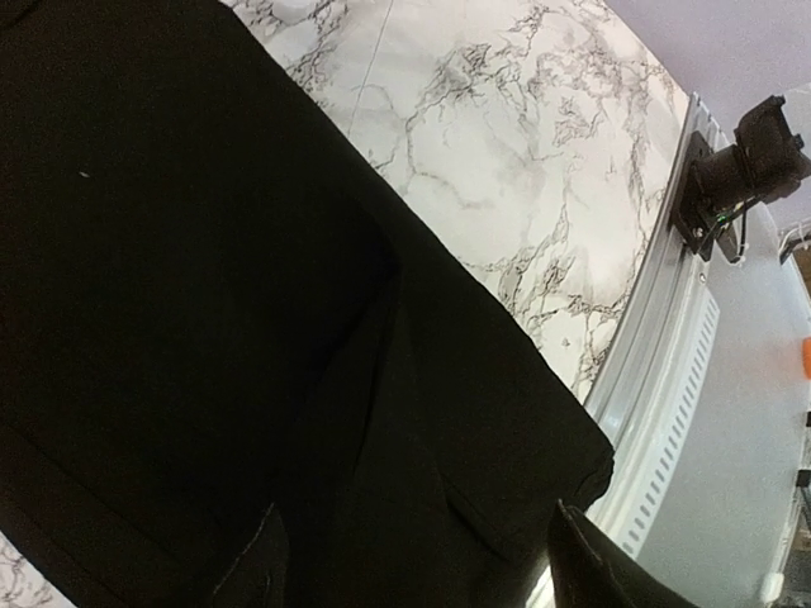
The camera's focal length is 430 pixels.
Question: Does aligning the hand with the metal rail at (659, 418) involve moving right?
(a) Yes
(b) No
Answer: (a)

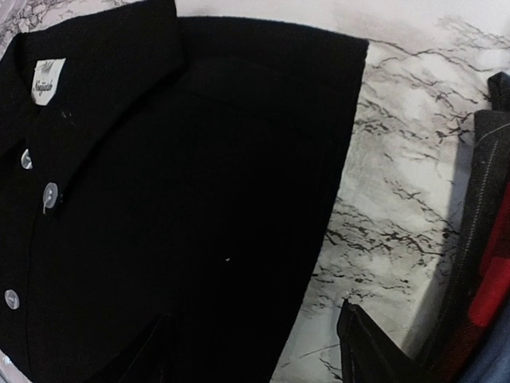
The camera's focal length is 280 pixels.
Question: Does aligning the hand with the black shirt at (176, 183) involve moving right?
(a) No
(b) Yes
Answer: (a)

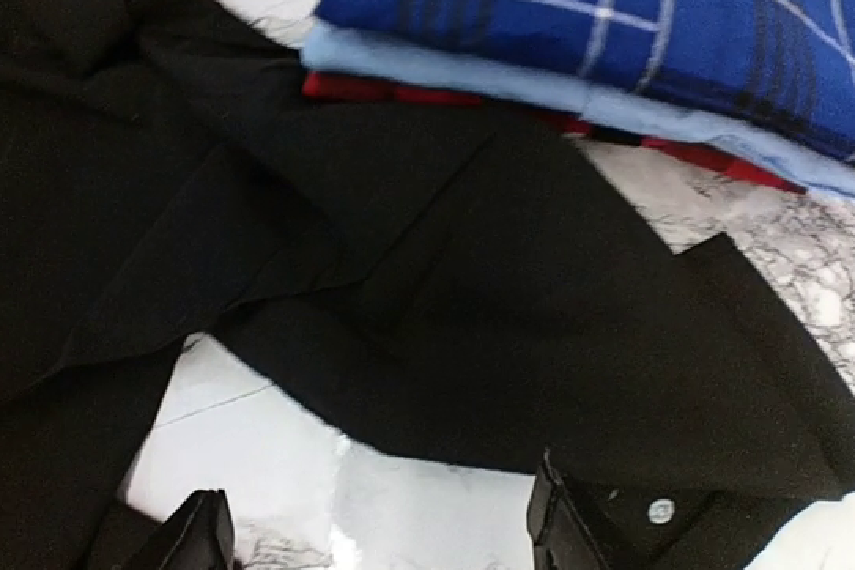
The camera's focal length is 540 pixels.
Question: Does aligning the hand with the buttoned cuff at (657, 512) involve moving right?
(a) Yes
(b) No
Answer: (a)

